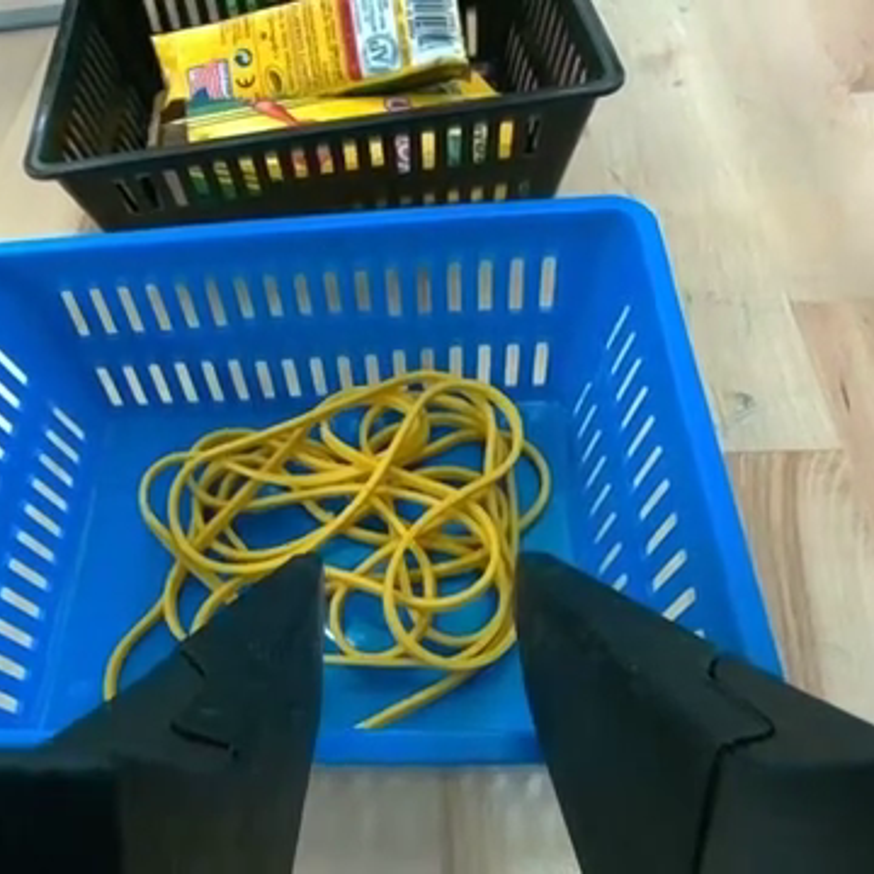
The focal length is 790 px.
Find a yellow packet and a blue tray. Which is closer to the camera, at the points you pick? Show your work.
Yellow packet: pixel (309, 47), depth ≈ 23.0 cm
Blue tray: pixel (120, 341), depth ≈ 19.5 cm
Compare the depths: 19.5 < 23.0
Closer: blue tray
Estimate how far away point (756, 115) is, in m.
0.26
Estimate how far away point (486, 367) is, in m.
0.20
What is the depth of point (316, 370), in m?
0.20
